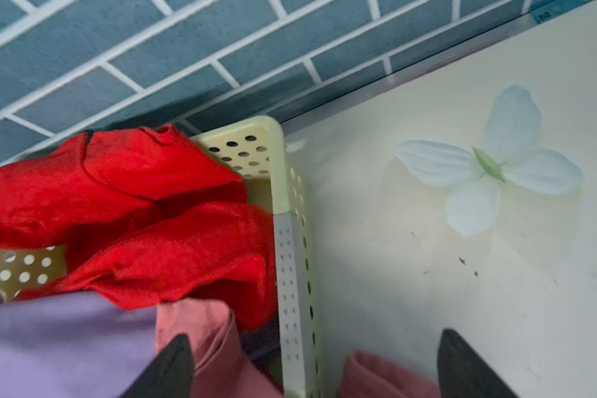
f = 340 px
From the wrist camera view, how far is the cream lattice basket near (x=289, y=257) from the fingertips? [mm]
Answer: 86
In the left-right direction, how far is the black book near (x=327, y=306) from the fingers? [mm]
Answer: not found
